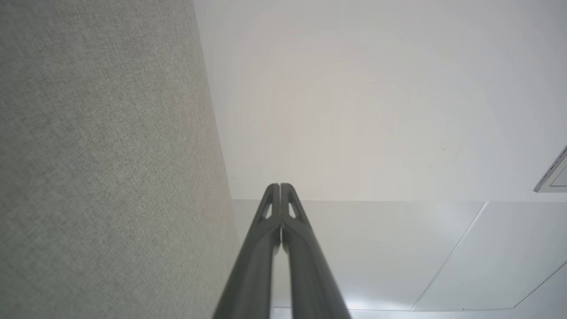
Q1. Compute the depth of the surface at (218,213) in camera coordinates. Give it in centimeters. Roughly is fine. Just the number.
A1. 39

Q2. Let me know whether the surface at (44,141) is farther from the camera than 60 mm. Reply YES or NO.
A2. YES

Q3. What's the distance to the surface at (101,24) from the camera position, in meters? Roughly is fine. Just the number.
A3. 0.14

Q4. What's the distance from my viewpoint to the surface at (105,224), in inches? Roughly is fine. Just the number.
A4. 6

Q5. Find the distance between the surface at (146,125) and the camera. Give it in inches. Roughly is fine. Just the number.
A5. 8

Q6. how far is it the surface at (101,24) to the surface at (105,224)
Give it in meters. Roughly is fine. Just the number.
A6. 0.14

